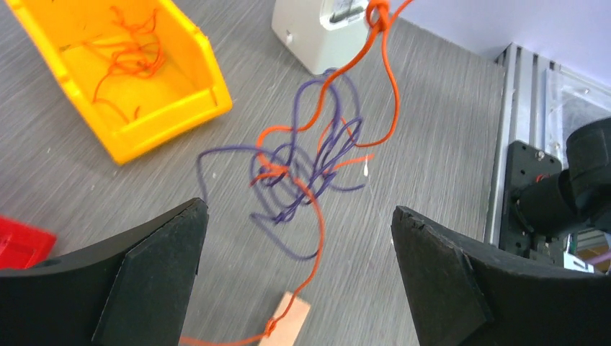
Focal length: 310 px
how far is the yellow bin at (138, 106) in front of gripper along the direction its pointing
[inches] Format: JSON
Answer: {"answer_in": 7.1}
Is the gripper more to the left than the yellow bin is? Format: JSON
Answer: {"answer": false}
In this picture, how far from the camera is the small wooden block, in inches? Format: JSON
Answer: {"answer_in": 10.2}
